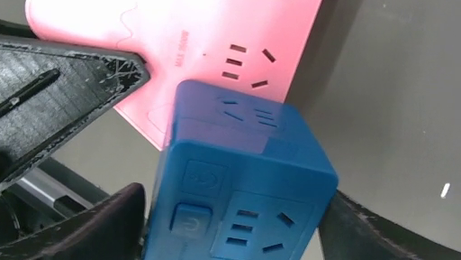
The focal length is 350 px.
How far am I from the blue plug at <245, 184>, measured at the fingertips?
I estimate 3.7 cm.
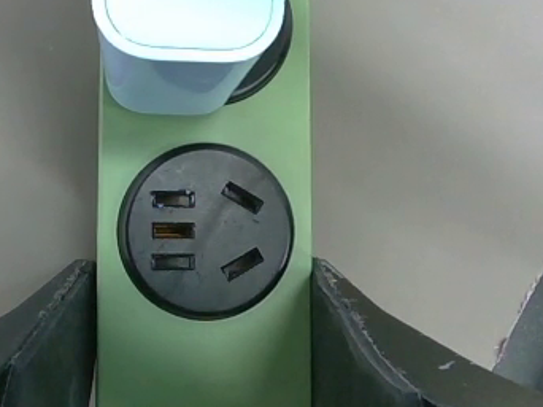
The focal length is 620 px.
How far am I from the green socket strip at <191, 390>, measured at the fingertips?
I estimate 3.0 cm.
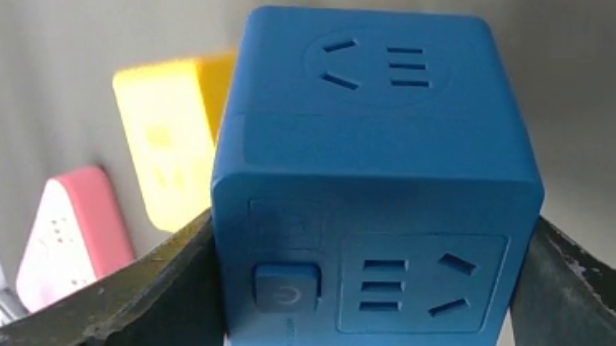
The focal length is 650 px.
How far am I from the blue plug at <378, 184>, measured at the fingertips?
I estimate 4.3 cm.
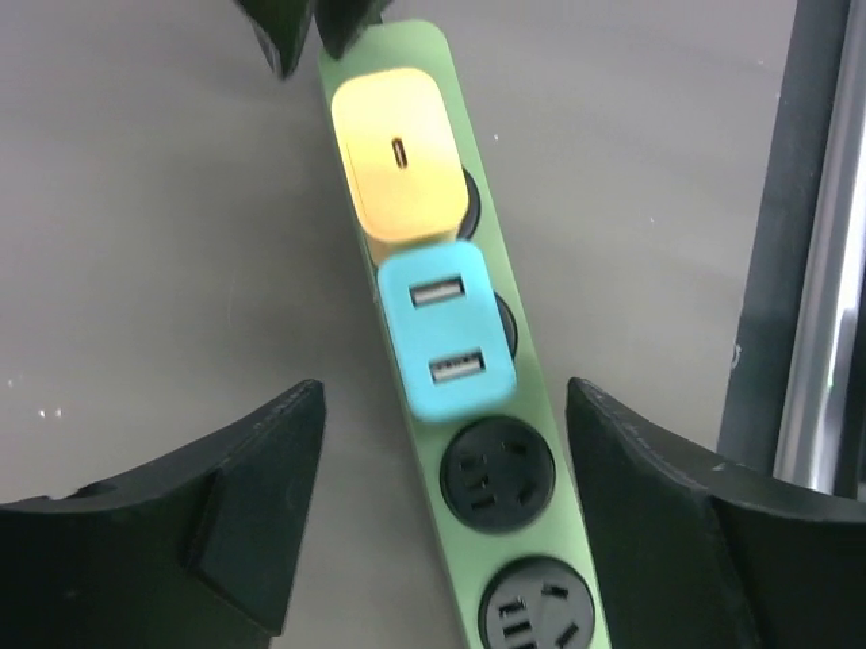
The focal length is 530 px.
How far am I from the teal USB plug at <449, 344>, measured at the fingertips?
I estimate 3.2 cm.
